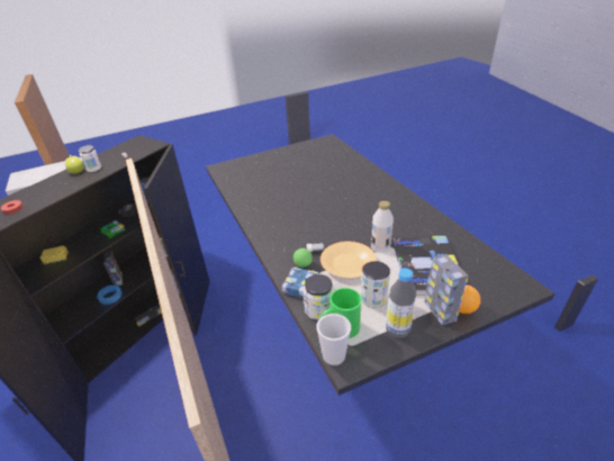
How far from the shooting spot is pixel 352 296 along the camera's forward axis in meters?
1.005

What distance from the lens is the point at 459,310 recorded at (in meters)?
1.033

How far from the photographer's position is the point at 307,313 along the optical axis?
3.458 ft

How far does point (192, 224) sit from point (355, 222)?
118.3 centimetres

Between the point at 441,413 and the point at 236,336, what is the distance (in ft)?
3.586

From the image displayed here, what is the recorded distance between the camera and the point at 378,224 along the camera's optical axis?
1.205 metres

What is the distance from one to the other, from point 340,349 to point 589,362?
5.670 ft

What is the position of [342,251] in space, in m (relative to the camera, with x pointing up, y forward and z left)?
(-0.067, 1.265, -0.111)

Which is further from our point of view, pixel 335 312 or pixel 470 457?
pixel 470 457

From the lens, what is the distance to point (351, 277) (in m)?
1.148

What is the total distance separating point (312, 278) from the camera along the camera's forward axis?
1.034 metres

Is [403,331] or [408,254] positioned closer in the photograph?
[403,331]

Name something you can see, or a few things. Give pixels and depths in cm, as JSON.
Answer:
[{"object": "bottle", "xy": [400, 305], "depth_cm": 92.9}, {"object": "mug", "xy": [346, 301], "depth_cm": 102.5}, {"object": "jar", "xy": [317, 295], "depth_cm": 99.6}]

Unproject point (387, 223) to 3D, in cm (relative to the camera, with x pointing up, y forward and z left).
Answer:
(2.0, 119.7, -23.7)

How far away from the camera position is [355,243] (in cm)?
127.2

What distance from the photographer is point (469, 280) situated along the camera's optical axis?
115.0 centimetres

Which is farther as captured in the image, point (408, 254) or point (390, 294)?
point (408, 254)

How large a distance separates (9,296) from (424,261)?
148.9cm
